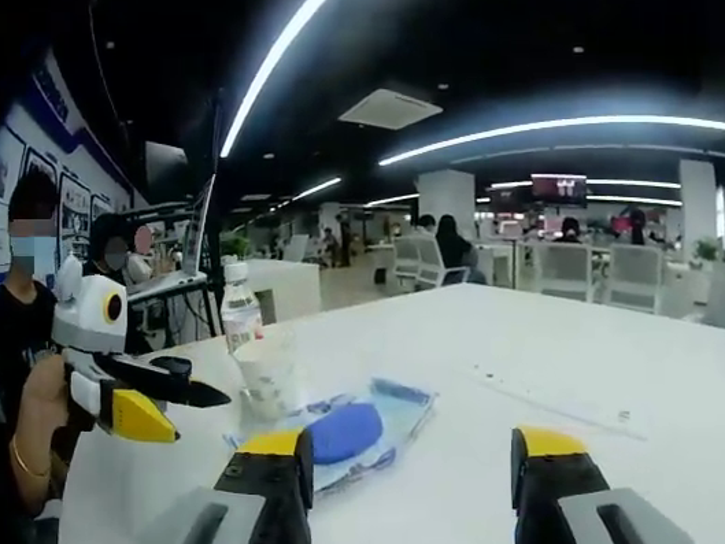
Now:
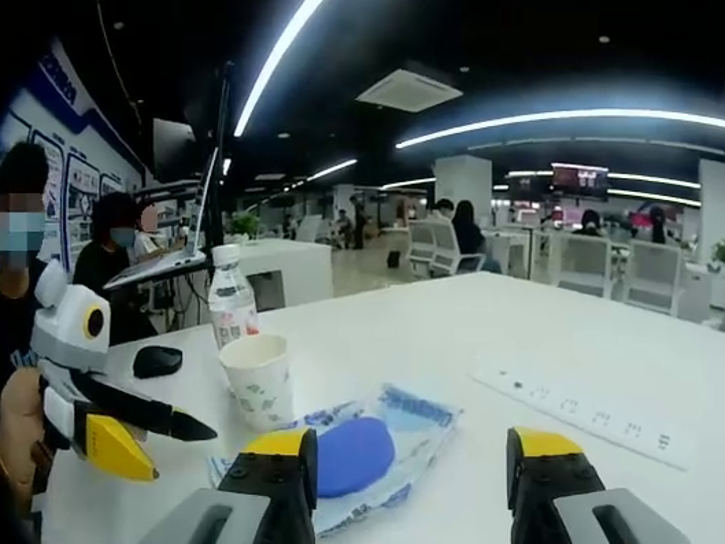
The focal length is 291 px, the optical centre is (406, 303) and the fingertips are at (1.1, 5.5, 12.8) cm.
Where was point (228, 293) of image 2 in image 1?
[238, 305]
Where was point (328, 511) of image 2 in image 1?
[328, 472]
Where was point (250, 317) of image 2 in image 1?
[257, 324]
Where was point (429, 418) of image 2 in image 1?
[411, 401]
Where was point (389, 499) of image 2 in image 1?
[378, 461]
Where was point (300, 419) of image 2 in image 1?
[304, 408]
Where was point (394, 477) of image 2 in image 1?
[382, 446]
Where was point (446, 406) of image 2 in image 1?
[424, 390]
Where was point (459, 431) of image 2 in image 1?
[438, 412]
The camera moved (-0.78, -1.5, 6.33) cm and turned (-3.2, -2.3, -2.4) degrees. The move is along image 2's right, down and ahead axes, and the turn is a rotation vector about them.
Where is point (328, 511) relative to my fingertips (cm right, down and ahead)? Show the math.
Same point in image 1: (328, 472)
Lens distortion: too large to triangulate
Depth ≈ 15.5 cm
Right of the camera ≈ -5.3 cm
Down from the camera ≈ 14.2 cm
Offset = (right, down, depth) - fingertips = (-5.3, 14.2, 15.5) - (1.1, 5.5, 12.8) = (-6.4, 8.7, 2.7) cm
If I closed now, would that point be between the fingertips? no
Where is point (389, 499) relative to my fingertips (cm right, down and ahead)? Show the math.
Same point in image 1: (378, 461)
Lens distortion: too large to triangulate
Depth ≈ 17.1 cm
Right of the camera ≈ -1.2 cm
Down from the camera ≈ 13.9 cm
Offset = (right, down, depth) - fingertips = (-1.2, 13.9, 17.1) - (1.1, 5.5, 12.8) = (-2.3, 8.4, 4.3) cm
If I closed now, would that point be between the fingertips? no
